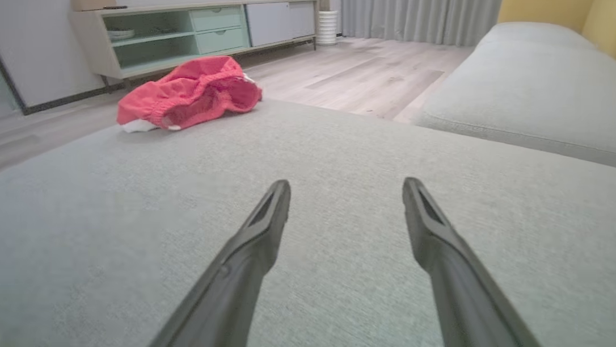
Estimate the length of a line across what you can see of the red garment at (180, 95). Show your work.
Real size ≈ 19.5 cm
Edges: (118, 112), (244, 79)
Size in the image = sqrt((244 - 118)^2 + (112 - 79)^2) = 130 px
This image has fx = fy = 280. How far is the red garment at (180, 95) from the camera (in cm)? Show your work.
Depth = focal length * real size / size in the image = 280 * 19.5 / 130 = 42.0 cm
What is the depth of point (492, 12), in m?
3.015
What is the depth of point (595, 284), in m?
0.183
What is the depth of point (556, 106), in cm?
53.9
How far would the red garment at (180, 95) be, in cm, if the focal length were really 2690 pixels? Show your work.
Depth = focal length * real size / size in the image = 2690 * 19.5 / 130 = 403.5 cm
